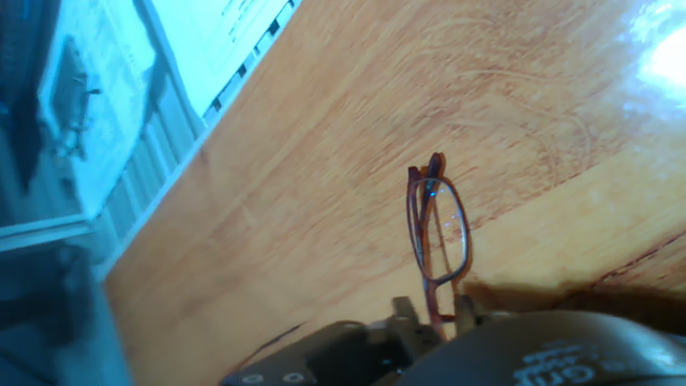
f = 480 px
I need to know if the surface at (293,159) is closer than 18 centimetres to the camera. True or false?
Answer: false
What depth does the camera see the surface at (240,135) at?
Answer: 36.0 centimetres
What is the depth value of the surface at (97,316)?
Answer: 66.6 centimetres
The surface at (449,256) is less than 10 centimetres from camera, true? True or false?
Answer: false
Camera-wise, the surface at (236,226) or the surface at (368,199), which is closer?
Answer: the surface at (368,199)
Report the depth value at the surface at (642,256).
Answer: 18.5 centimetres
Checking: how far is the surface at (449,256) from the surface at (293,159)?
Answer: 12.8 centimetres
